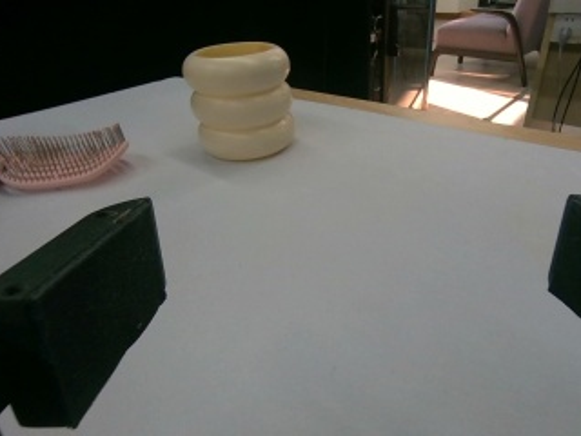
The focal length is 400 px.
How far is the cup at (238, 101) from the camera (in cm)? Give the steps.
Real span ≈ 9.7 cm
Opposite edges: (191, 104), (291, 98)
Span in the image = √((291 - 191)² + (104 - 98)²) = 100 px
Depth = focal length · real span / span in the image = 400 · 9.7 / 100 = 38.8 cm
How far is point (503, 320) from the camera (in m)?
0.21
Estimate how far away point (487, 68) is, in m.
3.65
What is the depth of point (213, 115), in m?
0.38
